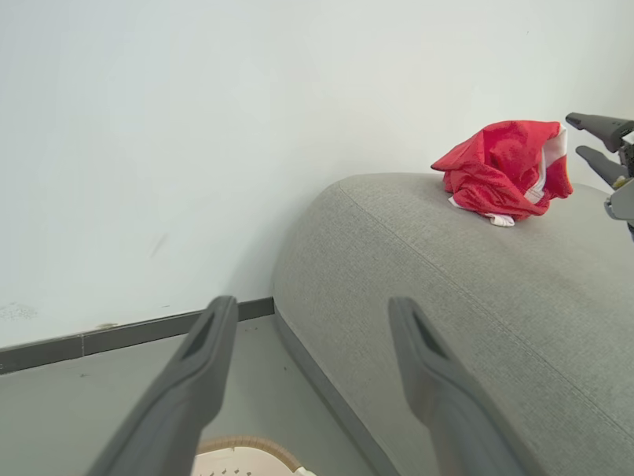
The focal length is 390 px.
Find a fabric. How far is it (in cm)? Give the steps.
Location: (503, 171)
Opposite edges: (486, 126), (535, 215)
Span in the image = sqrt((535 - 486)^2 + (215 - 126)^2) = 102 px
Actual span: about 12.5 cm
Distance from the camera = focal length * actual span / span in the image = 390 * 12.5 / 102 = 47.8 cm
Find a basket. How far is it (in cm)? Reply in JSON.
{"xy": [248, 475], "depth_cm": 39.0}
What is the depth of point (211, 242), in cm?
56.5
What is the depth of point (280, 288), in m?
0.586
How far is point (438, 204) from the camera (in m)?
0.494
